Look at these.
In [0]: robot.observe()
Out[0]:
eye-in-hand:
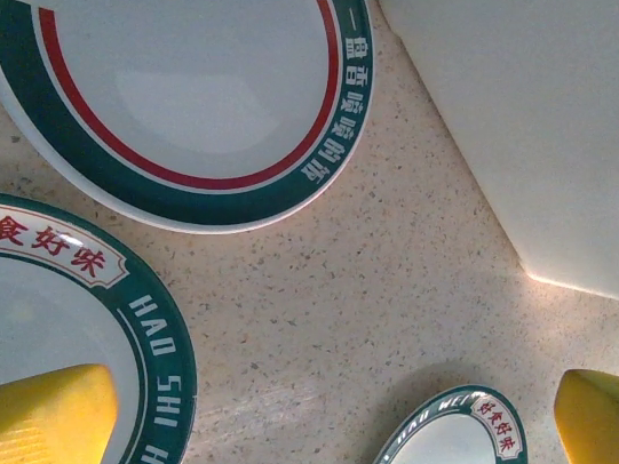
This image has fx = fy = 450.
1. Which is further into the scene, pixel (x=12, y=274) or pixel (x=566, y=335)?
Pixel (x=566, y=335) is further away.
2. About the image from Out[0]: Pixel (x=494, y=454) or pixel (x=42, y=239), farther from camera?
Pixel (x=494, y=454), by depth.
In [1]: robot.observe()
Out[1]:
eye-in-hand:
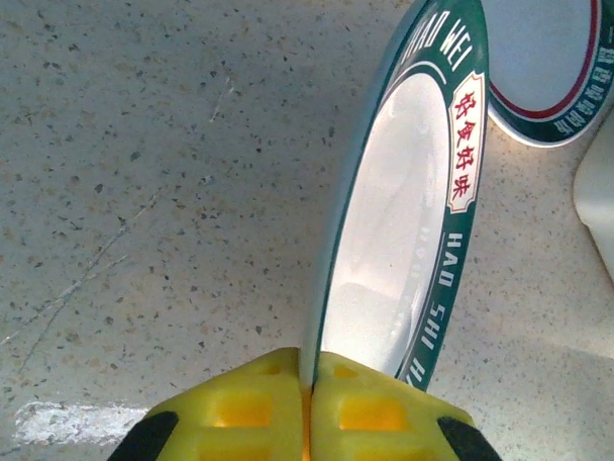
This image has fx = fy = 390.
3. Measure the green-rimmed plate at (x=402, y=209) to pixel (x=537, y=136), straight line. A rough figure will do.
Around 14cm, point to point.
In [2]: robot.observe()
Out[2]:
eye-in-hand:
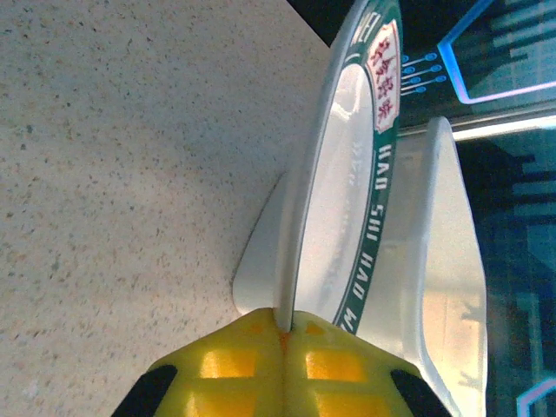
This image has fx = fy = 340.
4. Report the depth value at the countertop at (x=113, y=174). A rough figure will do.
24cm, roughly.
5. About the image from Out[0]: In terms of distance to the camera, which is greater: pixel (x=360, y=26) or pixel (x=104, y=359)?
The farther one is pixel (x=360, y=26).
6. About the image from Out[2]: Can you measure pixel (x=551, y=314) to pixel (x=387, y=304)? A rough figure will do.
About 60cm.
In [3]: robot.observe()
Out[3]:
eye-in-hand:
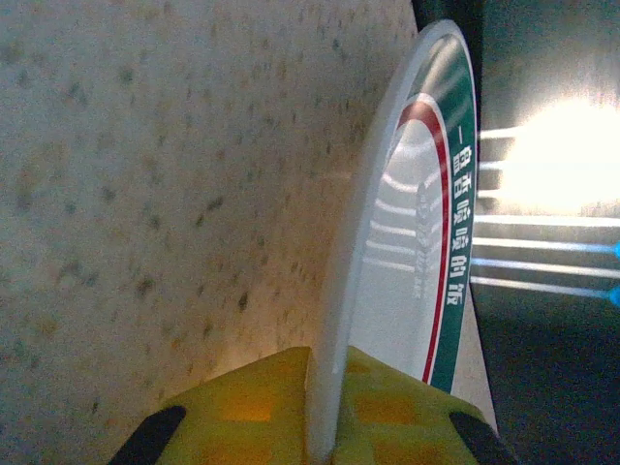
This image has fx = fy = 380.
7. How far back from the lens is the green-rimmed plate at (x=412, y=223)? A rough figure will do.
It's 17cm away.
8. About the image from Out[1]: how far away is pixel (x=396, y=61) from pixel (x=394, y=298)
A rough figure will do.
approx 13cm
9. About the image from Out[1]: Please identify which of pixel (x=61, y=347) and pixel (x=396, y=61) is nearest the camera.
pixel (x=396, y=61)
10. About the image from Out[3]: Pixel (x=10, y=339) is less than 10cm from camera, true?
yes
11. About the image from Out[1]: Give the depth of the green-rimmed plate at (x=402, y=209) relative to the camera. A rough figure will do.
Estimated at 18cm.
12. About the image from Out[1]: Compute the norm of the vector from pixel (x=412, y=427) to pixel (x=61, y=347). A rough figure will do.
Straight line: 14cm.
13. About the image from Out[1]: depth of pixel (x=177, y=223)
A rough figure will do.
17cm.
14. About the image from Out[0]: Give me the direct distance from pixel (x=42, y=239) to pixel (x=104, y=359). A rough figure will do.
About 6cm, straight-line.
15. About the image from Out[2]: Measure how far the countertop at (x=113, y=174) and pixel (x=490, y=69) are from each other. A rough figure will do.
Roughly 61cm in a straight line.
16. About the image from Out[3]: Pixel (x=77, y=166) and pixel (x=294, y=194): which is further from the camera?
My answer is pixel (x=294, y=194).
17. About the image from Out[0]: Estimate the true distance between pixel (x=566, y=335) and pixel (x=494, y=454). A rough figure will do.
roughly 13cm
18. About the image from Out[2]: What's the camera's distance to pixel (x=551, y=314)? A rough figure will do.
61cm from the camera.
